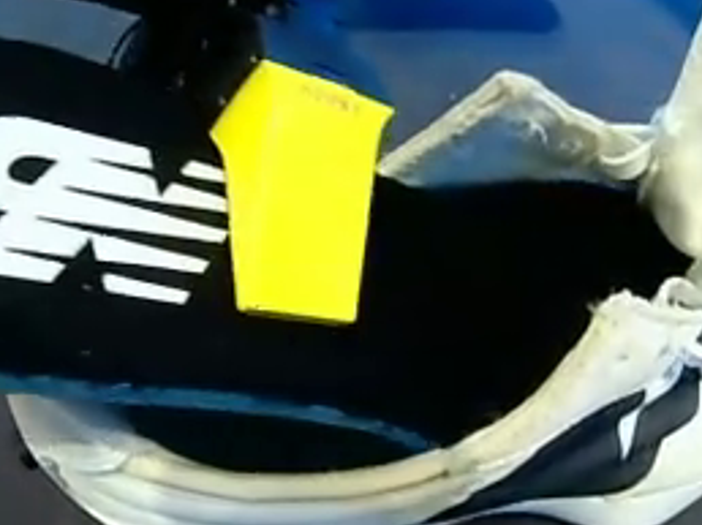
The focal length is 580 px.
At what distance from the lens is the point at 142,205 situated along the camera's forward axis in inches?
3.23

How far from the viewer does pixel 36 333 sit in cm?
6.6

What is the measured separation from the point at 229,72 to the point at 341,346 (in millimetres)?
54

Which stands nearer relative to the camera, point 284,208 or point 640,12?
point 284,208

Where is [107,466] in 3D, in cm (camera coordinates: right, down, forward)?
(-4.8, 3.8, 10.0)

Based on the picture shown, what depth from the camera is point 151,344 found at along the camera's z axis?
2.97 inches

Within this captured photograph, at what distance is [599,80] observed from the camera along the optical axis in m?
0.324

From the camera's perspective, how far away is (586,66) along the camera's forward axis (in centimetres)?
33.1

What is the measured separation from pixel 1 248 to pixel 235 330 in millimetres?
36

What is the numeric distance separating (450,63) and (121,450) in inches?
11.19

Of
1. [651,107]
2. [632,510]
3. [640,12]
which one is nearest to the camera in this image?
[632,510]

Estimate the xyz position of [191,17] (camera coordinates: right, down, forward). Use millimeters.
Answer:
(-39, -63, 133)

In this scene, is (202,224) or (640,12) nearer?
(202,224)

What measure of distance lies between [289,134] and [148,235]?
0.087ft

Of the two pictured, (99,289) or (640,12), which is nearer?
(99,289)

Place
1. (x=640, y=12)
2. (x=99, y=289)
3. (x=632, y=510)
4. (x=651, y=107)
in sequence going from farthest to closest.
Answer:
(x=640, y=12) > (x=651, y=107) > (x=632, y=510) > (x=99, y=289)

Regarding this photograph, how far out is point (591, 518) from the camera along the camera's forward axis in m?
0.157

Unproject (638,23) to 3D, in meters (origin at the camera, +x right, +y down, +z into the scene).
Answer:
(0.218, -0.194, 0.379)

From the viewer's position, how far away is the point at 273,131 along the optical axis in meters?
0.087

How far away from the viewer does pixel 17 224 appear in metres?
0.069

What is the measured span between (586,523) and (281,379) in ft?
0.437

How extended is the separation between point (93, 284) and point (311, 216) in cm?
3.5

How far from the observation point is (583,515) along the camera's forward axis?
158 millimetres
